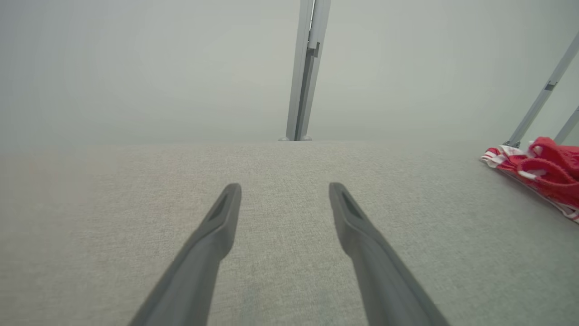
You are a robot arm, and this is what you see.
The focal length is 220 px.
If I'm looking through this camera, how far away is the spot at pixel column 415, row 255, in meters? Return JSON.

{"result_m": 0.188}

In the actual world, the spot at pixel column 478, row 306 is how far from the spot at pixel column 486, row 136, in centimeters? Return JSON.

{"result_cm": 102.2}

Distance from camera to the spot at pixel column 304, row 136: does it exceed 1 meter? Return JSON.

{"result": false}

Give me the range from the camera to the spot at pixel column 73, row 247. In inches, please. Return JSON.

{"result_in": 6.3}

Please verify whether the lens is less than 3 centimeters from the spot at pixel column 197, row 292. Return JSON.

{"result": false}

